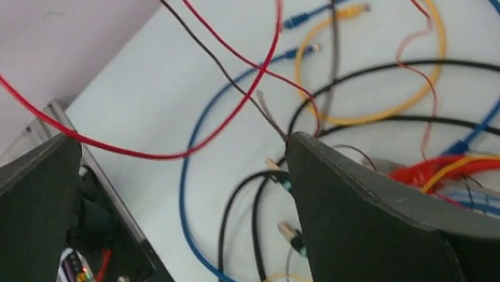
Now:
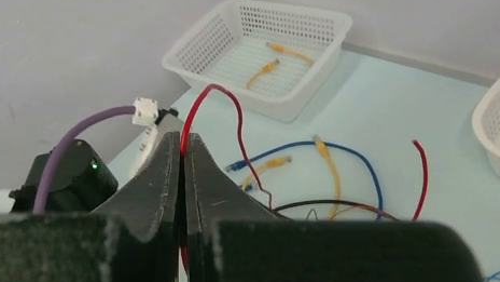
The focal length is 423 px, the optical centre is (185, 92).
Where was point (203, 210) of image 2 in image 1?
on the gripper
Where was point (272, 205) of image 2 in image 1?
[337, 74]
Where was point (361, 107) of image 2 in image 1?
out of view
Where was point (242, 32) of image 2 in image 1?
out of view
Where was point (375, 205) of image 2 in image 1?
out of view
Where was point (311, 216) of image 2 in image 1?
[400, 84]
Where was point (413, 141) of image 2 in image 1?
out of view
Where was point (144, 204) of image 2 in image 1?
on the gripper
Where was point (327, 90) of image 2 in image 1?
out of view
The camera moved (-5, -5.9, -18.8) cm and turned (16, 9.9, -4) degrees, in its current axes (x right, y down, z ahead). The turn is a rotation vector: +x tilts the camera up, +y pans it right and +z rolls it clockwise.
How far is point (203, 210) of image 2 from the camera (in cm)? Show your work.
Same point in image 1: it moves with the camera, so can't triangulate
Estimated depth ≈ 8.0 cm
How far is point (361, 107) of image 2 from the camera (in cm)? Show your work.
Same point in image 1: out of view, so can't triangulate
Estimated depth ≈ 78.0 cm
